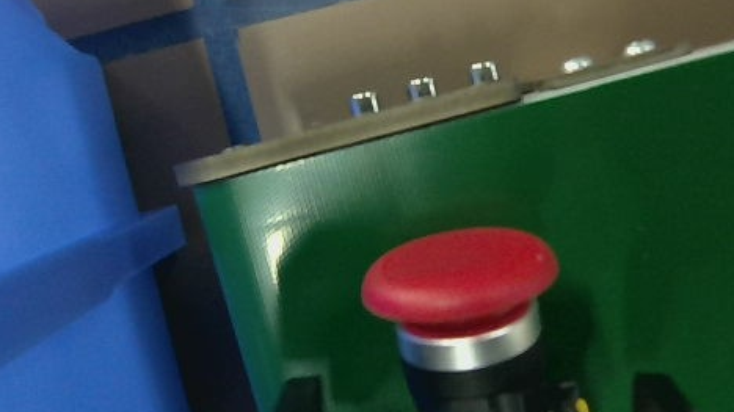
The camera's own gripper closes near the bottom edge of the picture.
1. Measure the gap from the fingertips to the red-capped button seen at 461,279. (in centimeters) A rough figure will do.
3 centimeters
